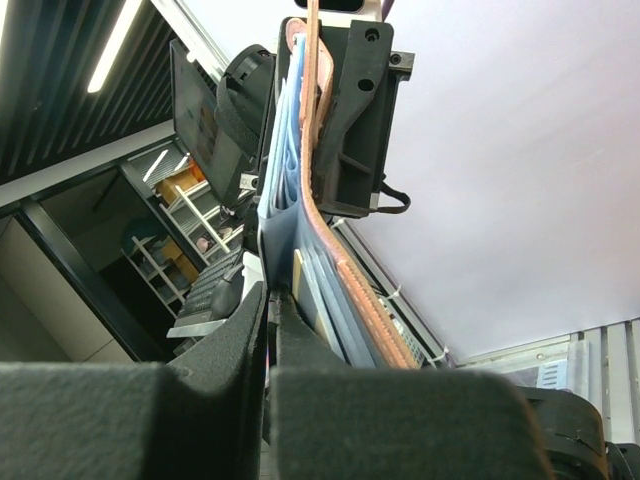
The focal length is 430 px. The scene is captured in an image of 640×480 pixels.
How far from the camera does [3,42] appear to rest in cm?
244.0

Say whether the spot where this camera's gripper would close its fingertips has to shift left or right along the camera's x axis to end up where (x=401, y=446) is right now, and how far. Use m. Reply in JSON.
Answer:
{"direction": "right", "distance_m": 0.023}

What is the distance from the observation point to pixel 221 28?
0.689 m

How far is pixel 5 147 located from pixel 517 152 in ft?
12.491

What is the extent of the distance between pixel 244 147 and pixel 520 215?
1.397ft

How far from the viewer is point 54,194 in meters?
3.772

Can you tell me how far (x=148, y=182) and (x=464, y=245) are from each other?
161.49 inches

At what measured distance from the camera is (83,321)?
3.805 metres

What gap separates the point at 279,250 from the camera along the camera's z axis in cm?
12.7

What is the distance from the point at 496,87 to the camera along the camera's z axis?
548mm

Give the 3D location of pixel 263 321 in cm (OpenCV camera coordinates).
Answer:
(-1.4, 2.1, 10.8)

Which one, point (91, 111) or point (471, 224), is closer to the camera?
point (471, 224)

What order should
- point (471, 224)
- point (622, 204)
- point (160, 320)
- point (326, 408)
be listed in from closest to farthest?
point (326, 408)
point (622, 204)
point (471, 224)
point (160, 320)

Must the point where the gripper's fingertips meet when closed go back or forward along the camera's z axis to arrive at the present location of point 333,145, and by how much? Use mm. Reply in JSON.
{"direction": "forward", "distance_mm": 39}

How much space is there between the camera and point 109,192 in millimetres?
4354

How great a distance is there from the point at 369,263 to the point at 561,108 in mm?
359

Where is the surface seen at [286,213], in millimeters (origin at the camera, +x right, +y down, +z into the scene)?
(-10, -8, 124)

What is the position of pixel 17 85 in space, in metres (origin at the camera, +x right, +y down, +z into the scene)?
(-2.077, -1.063, 2.780)

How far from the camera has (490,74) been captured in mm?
544

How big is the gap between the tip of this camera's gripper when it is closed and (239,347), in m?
0.060

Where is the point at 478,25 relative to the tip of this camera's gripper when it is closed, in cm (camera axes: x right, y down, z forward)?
(20.6, -27.6, 37.6)

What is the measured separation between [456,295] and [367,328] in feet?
2.164

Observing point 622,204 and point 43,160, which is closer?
point 622,204

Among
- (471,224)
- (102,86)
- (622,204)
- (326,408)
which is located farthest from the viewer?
(102,86)

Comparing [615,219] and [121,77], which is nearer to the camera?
[615,219]

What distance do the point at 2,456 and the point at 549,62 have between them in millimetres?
603

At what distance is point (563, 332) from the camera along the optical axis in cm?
66.3
